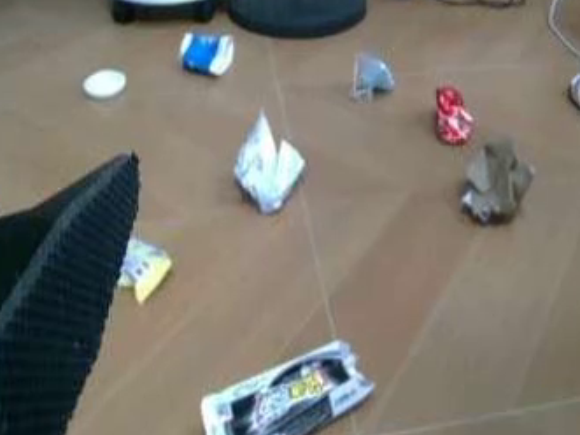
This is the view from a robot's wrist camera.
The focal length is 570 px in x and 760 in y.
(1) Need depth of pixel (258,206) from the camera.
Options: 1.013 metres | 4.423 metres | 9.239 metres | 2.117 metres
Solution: 1.013 metres
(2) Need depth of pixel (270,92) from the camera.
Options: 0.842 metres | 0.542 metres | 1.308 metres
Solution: 1.308 metres
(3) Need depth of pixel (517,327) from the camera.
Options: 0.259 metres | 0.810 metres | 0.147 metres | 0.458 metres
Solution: 0.810 metres
